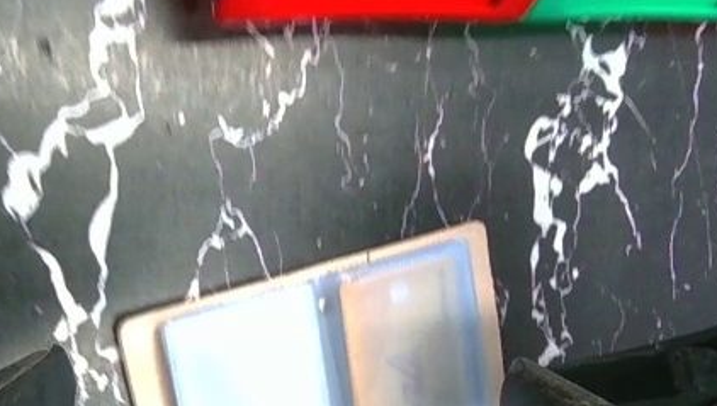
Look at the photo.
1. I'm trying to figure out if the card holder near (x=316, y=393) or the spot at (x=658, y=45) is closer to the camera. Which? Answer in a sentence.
The card holder near (x=316, y=393) sits closer.
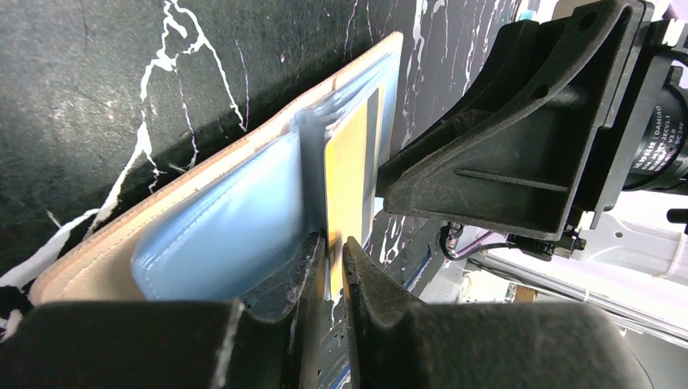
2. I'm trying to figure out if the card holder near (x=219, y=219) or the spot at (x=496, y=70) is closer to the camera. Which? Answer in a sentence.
The card holder near (x=219, y=219) sits closer.
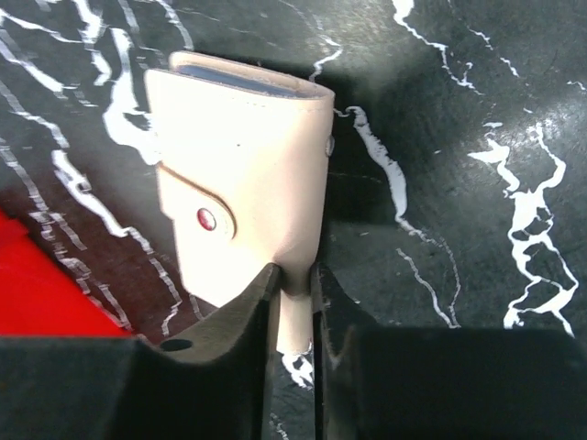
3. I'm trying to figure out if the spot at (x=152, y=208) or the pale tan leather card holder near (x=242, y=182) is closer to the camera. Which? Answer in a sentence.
The pale tan leather card holder near (x=242, y=182) sits closer.
